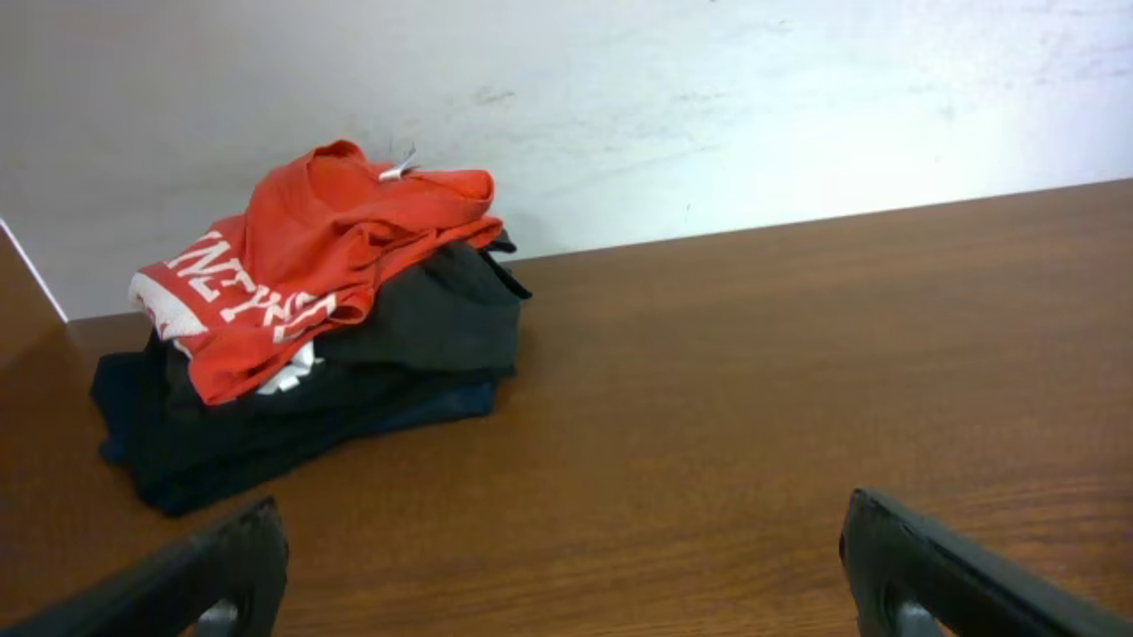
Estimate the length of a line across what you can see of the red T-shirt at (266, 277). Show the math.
True span ≈ 21.0 cm
Edges: (167, 339), (436, 172)
Apparent span = √((436 - 167)² + (339 - 172)²) = 317 px
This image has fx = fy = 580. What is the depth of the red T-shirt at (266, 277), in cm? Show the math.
Distance = focal length · true span / apparent span = 580 · 21.0 / 317 = 38.4 cm
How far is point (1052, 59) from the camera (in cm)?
56.1
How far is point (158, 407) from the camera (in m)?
0.356
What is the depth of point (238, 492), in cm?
36.4
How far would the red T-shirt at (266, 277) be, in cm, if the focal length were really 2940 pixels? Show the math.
Distance = focal length · true span / apparent span = 2940 · 21.0 / 317 = 194.8 cm
